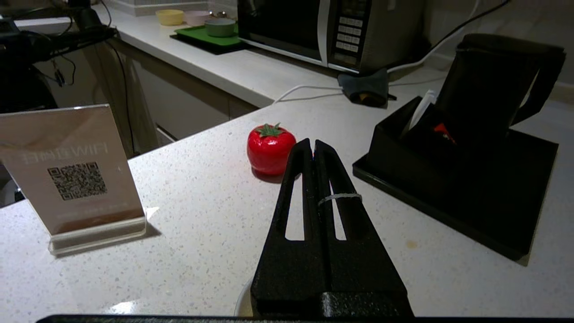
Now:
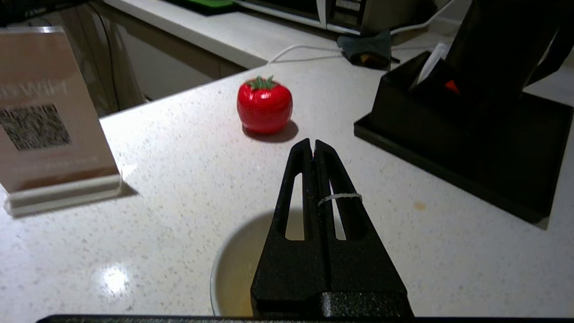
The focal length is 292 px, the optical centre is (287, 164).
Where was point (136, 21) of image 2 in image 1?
[151, 58]
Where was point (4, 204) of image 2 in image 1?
[48, 245]
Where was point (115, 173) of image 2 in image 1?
[142, 215]
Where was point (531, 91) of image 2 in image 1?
[517, 128]
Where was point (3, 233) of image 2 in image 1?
[48, 272]
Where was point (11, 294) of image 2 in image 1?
out of view
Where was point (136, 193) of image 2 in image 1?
[159, 233]
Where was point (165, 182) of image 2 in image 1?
[184, 222]
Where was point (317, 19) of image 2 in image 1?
[319, 58]
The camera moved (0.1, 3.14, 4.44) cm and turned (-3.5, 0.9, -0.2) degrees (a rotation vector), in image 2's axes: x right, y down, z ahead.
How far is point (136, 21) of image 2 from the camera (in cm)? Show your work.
Same point in image 1: (151, 58)
Lens distortion: small
With the camera's turn undone = (151, 58) rotated by (3.5, -0.9, 0.2) degrees = (142, 36)
Disparity in y = 36 - 21 = 15 px
Pixels from centre = 36 - 164 = -128 px
Depth = (focal length × move down - pixels from centre × move ahead) / disparity = (292 × 3.14 - (-128) × 4.44) / 15 = (916.88 - (-568.32)) / 15 = 1485.2 / 15 = 99.0 cm
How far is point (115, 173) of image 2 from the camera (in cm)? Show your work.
Same point in image 1: (142, 215)
Lens distortion: small
With the camera's turn undone = (142, 215) rotated by (3.5, -0.9, 0.2) degrees = (137, 197)
Disparity in y = 197 - 173 = 24 px
Pixels from centre = 197 - 164 = 33 px
Depth = (focal length × move down - pixels from centre × move ahead) / disparity = (292 × 3.14 - 33 × 4.44) / 24 = (916.88 - 146.52) / 24 = 770.36 / 24 = 32.1 cm
